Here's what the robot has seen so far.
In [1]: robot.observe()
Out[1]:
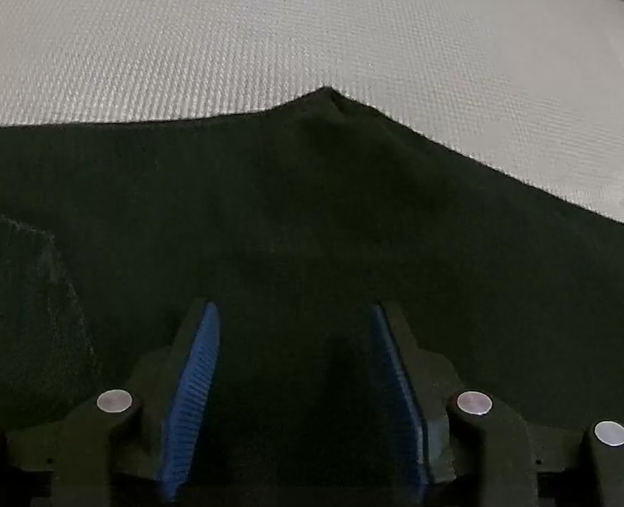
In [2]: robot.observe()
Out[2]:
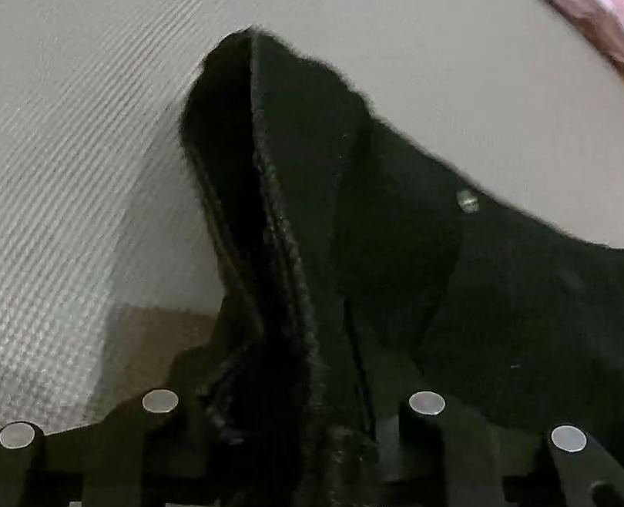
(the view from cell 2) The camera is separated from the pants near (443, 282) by 6.0 in.
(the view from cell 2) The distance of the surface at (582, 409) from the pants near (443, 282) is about 5.0 in.
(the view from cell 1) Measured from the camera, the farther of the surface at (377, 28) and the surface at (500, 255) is the surface at (377, 28).
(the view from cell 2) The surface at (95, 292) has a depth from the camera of 5.7 in.
